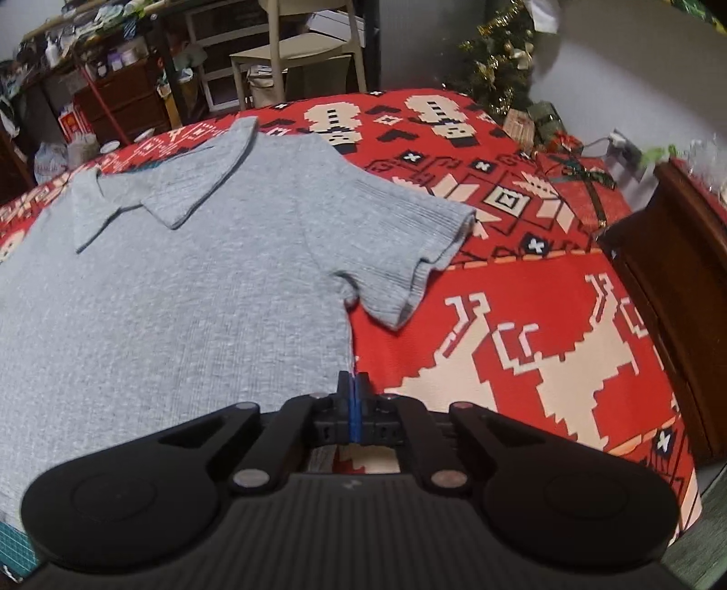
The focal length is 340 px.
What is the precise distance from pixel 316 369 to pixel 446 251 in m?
0.117

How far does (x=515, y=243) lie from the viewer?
0.224 metres

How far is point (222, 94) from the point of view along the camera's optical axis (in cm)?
154.6

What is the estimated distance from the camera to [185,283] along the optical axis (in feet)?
0.715

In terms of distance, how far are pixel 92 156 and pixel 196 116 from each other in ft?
2.221

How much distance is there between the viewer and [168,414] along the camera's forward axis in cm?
16.4

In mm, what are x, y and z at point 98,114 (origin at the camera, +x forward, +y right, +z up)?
(1221, -1350, 991)

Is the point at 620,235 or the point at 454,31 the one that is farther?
the point at 454,31

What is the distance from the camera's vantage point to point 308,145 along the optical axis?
0.298 meters

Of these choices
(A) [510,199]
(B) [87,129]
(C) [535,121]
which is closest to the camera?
(A) [510,199]

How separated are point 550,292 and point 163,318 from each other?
0.260m

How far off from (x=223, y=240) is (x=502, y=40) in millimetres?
1378

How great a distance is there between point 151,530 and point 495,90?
1.528m

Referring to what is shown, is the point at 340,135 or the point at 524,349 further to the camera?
the point at 340,135

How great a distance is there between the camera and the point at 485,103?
45.07 inches

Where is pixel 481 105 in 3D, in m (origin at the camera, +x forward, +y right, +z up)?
(1.153, 0.544, 0.796)

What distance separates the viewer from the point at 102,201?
0.283 meters

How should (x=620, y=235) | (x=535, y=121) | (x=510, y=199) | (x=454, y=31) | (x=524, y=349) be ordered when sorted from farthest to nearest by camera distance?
1. (x=454, y=31)
2. (x=535, y=121)
3. (x=620, y=235)
4. (x=510, y=199)
5. (x=524, y=349)

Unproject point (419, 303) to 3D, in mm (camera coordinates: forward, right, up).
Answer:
(199, 41, -3)

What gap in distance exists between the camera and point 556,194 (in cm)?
25.6

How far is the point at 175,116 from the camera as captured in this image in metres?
1.387

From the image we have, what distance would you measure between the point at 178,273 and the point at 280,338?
3.96 inches

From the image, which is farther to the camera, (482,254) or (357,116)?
(357,116)
